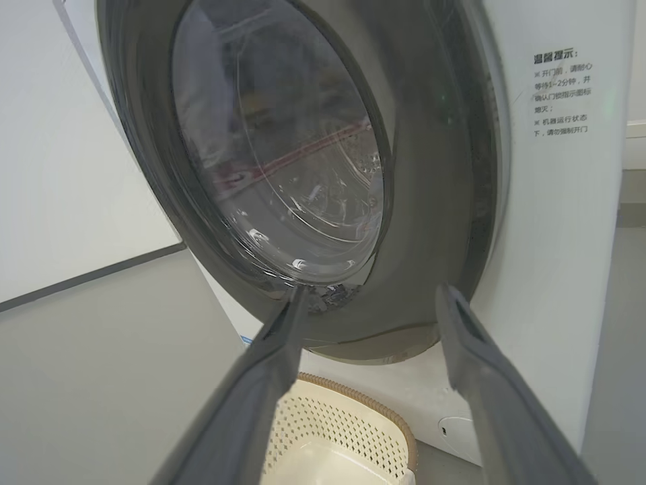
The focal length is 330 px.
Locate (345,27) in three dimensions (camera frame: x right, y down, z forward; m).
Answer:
(0.013, -0.129, 0.195)

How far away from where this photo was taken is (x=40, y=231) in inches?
58.49

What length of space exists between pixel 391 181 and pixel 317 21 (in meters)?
0.11

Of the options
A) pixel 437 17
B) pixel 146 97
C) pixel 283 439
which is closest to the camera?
pixel 437 17

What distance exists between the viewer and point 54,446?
0.72m

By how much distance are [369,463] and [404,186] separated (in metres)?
0.43

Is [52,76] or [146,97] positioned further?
[52,76]

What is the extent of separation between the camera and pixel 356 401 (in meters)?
0.44

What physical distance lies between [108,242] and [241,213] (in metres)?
1.42

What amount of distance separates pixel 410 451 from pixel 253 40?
43.8 cm

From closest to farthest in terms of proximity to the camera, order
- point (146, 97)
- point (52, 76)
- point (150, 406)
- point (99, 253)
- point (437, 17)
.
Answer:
point (437, 17)
point (146, 97)
point (150, 406)
point (52, 76)
point (99, 253)

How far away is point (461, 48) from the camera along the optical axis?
0.15 metres

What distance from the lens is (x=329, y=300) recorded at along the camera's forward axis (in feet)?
1.18

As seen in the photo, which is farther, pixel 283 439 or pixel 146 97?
pixel 283 439

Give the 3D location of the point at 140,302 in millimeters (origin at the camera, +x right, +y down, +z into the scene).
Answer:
(-639, 211, 1229)

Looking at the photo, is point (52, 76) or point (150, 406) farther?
point (52, 76)

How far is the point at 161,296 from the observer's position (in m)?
1.22

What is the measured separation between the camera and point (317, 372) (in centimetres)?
52.7

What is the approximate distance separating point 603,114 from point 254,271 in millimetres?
384

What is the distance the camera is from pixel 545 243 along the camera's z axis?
20.5cm

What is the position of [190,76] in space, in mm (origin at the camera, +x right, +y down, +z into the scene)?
(-141, -177, 364)

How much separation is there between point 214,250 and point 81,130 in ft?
4.45

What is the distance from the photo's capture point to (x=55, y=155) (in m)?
1.42
